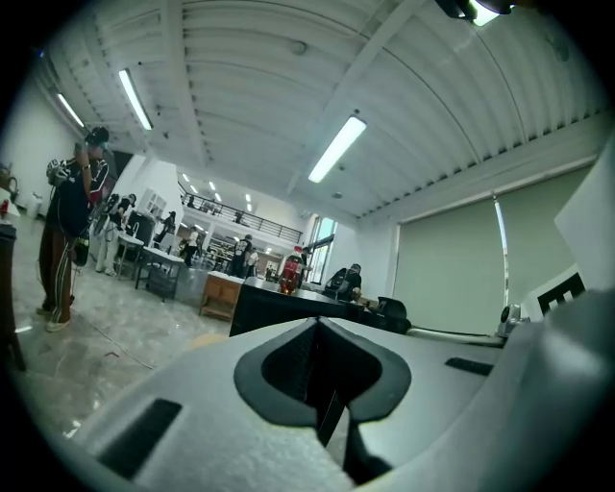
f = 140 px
How much distance separates the camera from the red bottle near column 289, row 271? Round it.

~0.5 meters

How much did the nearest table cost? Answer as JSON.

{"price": null, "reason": "can't tell from the photo"}

Could you estimate how far the spot at column 413, row 152 is from the camera? Round it.

~1.4 meters

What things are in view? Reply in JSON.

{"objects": ["gripper", "people", "tables", "ceiling lights", "window blinds", "railing", "red bottle"]}

The red bottle near column 289, row 271 is how far from the spot at column 437, row 190? Round it.

~2.5 meters

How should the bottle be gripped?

Gently around the middle, keeping it upright.

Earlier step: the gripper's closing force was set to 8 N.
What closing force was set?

The closing force was set to 8 N.

